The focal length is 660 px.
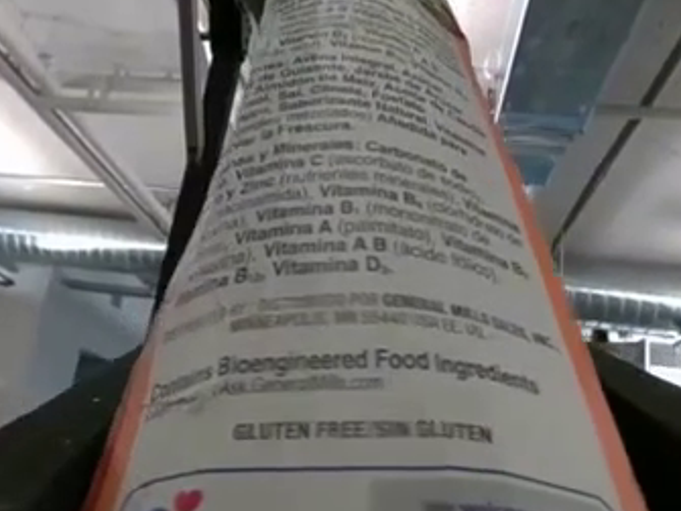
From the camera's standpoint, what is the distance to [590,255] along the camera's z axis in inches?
129.66

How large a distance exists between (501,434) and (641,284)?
3473 mm

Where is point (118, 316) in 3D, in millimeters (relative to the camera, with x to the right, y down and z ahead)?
(-1670, 458, 4880)

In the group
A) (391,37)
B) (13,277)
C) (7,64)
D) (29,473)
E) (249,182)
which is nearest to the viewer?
(29,473)

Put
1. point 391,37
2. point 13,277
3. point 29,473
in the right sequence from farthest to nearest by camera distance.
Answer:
point 13,277, point 391,37, point 29,473

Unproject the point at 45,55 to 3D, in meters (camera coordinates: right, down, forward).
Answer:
(-1.237, -0.835, 2.673)

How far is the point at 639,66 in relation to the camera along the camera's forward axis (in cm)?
210.9

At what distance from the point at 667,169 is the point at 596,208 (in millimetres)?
371

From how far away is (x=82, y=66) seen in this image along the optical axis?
8.870 feet

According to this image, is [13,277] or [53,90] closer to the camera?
[53,90]

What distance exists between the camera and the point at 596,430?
0.07 meters

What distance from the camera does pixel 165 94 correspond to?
2.73m

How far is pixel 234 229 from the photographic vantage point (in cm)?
8.2

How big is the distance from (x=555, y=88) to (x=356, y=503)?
1.95 metres

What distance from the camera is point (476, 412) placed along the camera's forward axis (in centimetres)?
6.4

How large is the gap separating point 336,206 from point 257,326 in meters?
0.02

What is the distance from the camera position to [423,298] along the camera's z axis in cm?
7.3

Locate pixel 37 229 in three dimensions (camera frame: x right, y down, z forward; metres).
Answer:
(-1.841, -0.160, 3.895)

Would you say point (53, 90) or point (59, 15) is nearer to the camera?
point (59, 15)

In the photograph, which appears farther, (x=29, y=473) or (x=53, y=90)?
(x=53, y=90)

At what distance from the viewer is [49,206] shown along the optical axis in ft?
12.93

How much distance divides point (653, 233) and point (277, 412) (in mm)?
3270

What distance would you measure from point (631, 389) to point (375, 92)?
0.05 metres
